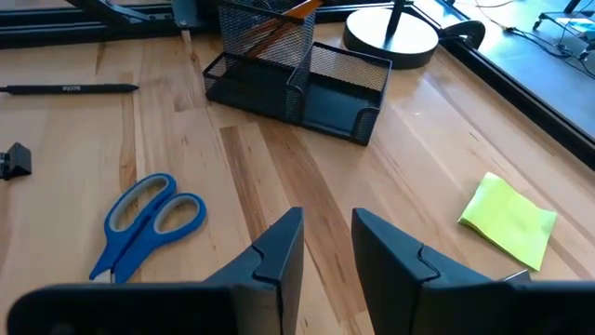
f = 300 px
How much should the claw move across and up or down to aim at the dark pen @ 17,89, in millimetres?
left: 340 mm, up: 18 mm
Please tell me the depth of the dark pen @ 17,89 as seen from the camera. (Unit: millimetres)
344 mm
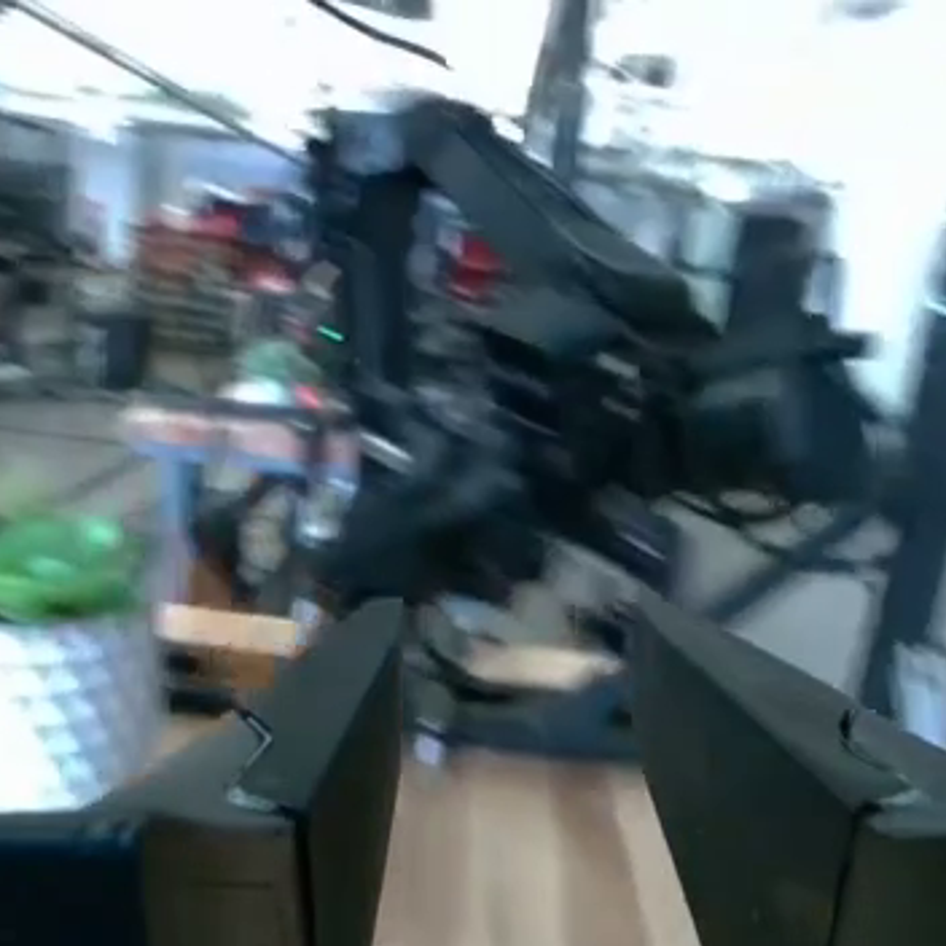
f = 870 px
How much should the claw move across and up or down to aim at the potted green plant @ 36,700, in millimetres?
left: 228 mm, down: 201 mm
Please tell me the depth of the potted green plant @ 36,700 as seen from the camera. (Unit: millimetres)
451 mm
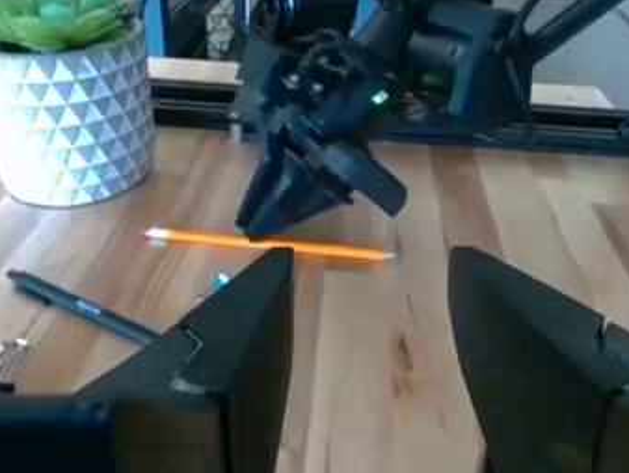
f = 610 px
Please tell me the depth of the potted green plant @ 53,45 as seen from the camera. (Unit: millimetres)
420 mm
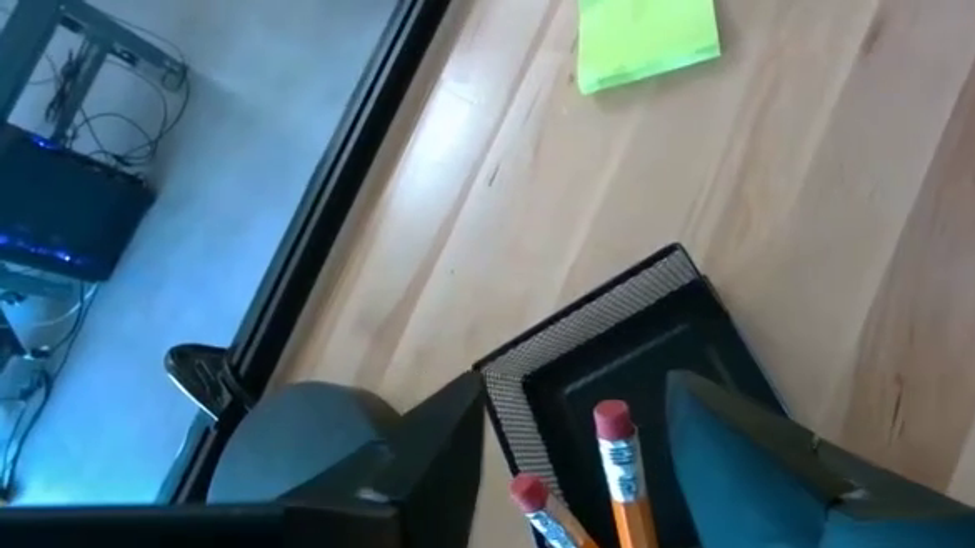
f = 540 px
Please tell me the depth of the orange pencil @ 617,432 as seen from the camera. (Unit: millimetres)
106 mm
